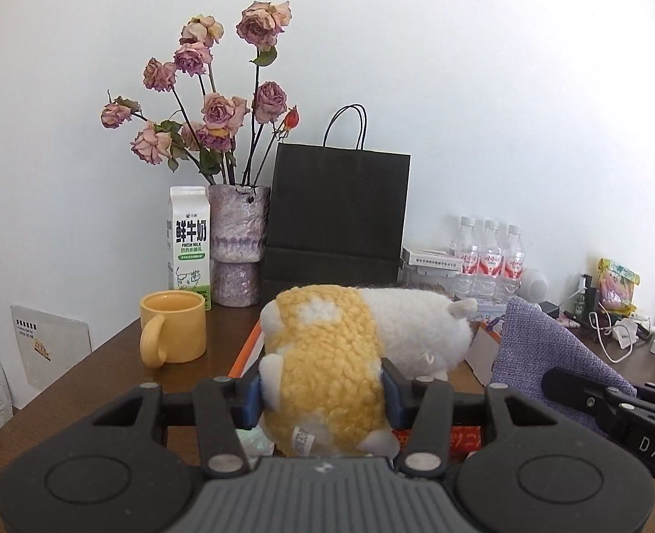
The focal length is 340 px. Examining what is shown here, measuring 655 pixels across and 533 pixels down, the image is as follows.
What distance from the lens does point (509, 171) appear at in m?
0.69

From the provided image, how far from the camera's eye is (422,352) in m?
0.16

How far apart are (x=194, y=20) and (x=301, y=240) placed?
0.46 metres

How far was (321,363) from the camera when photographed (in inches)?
4.89

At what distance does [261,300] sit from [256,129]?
32.5 centimetres

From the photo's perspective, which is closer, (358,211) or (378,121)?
(358,211)

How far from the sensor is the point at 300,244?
0.63 m

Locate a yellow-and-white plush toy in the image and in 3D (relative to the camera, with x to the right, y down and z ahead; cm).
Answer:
(327, 368), at (0.0, 3.8, 12.3)

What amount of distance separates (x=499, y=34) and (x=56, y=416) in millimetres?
1108

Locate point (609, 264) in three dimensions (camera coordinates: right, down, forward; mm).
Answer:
(781, -17, 693)

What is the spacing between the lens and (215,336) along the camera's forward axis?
51.1 centimetres

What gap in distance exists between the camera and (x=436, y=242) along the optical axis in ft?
2.39

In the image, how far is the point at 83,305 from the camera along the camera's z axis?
78.3 centimetres

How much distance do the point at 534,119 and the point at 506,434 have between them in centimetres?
86.5

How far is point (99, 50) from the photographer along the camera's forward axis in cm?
64.2

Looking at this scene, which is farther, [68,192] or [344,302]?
[68,192]

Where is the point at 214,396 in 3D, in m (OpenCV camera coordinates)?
(-0.033, 0.037, 0.088)

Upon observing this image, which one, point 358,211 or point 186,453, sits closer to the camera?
point 186,453
